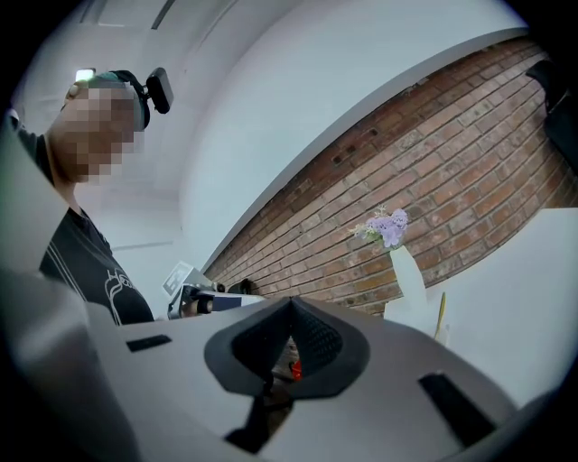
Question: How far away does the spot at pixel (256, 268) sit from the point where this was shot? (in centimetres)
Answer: 98

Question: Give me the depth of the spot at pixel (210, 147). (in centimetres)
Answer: 108

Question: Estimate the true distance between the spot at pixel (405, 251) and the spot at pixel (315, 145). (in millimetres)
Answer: 497

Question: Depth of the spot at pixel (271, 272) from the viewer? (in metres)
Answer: 0.88

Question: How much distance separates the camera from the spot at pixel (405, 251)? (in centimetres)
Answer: 32

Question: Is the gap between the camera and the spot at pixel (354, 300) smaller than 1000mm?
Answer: Yes

